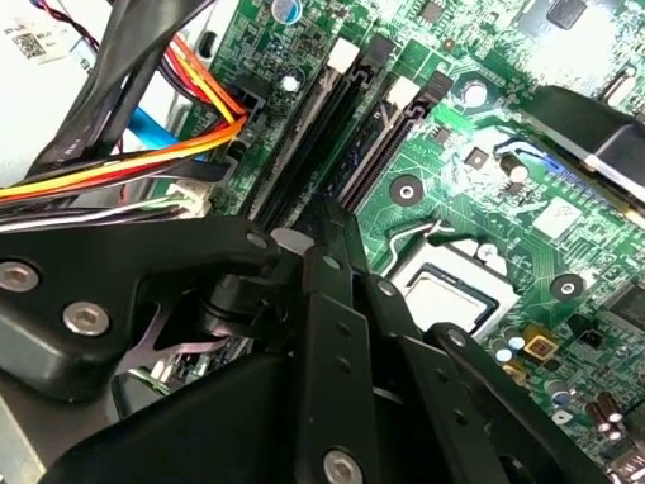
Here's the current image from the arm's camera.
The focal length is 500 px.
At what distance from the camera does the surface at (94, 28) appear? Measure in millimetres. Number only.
127
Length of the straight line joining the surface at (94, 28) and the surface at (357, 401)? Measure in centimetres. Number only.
11.3
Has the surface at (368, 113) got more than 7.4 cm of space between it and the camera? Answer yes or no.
Yes.
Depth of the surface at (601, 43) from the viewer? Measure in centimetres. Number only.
15.9
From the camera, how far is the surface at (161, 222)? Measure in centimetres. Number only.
10.4
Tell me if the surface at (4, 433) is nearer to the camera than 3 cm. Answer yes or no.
No.
